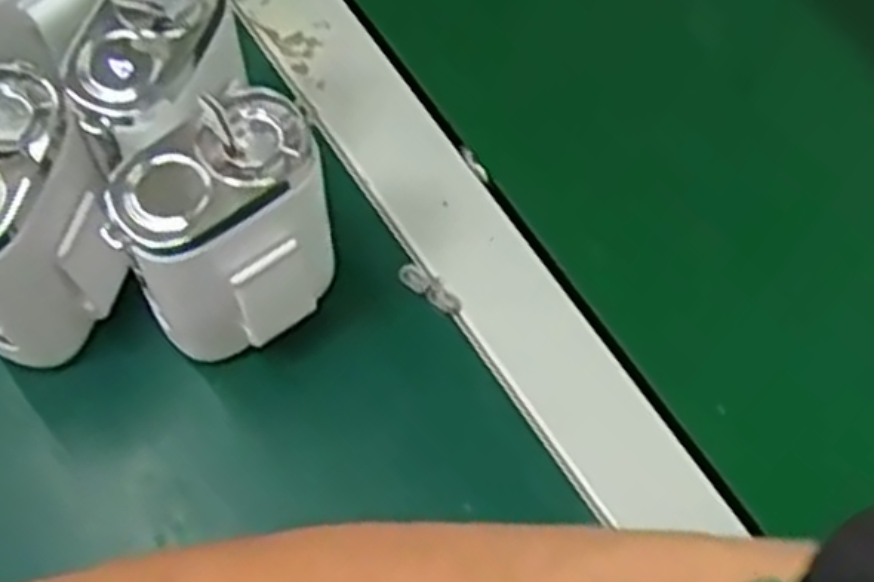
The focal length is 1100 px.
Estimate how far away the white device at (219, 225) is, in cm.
36.5
